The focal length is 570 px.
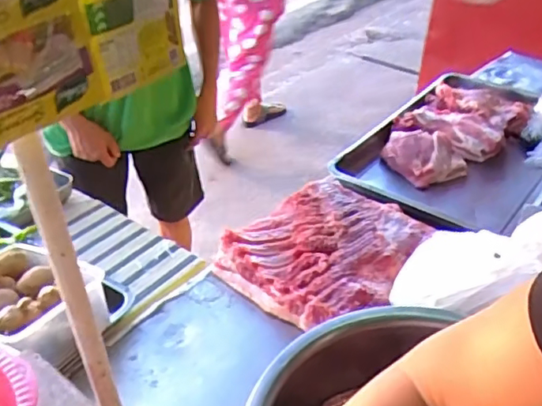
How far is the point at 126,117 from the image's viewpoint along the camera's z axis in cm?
123.9

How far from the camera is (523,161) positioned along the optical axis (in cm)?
113.8

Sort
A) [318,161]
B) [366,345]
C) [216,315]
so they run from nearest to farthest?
[366,345] < [216,315] < [318,161]

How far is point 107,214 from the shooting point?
112.4cm

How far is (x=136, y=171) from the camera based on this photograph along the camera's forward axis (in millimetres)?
1452

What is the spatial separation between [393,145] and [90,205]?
62.9 centimetres

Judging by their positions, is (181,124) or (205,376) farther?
(181,124)

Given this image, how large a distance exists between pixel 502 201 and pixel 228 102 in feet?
4.95

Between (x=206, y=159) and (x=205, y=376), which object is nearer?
(x=205, y=376)

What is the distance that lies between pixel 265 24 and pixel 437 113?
4.510 feet

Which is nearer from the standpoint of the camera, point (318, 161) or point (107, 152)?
point (107, 152)

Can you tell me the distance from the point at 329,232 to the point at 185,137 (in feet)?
2.19

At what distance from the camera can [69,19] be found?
0.37 m

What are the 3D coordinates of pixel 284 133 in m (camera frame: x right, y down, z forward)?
(0.070, -0.348, 2.858)

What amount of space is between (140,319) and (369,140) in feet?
2.02

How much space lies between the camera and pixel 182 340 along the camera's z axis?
83.0cm

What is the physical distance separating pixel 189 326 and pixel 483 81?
1052 mm

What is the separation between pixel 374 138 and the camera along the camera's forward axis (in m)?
1.20

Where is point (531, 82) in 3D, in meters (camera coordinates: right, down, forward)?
(0.717, -0.332, 1.553)

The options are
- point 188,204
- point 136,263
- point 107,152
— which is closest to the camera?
point 136,263

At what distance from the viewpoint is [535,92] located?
1521 millimetres

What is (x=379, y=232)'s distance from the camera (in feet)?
3.07

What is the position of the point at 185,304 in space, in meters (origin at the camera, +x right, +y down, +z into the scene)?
(-0.133, 0.157, 0.882)
